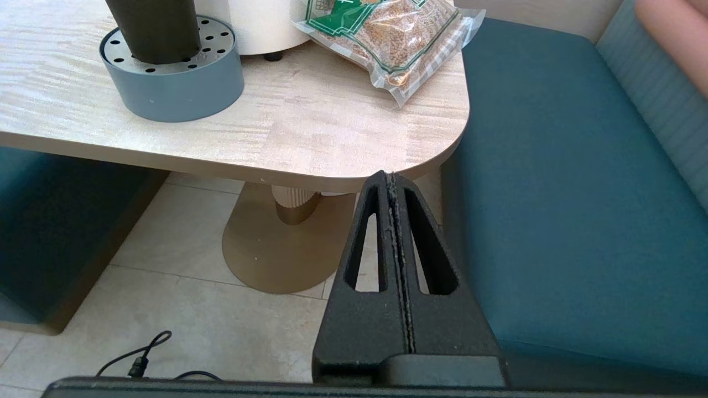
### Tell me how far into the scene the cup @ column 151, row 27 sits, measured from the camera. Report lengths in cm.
29.0

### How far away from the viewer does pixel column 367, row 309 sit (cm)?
7.8

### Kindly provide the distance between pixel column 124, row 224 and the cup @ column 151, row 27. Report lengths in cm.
87.7

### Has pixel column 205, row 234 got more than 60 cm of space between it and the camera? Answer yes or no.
Yes

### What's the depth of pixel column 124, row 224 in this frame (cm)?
99.5

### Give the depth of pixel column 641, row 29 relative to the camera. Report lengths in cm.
98.5

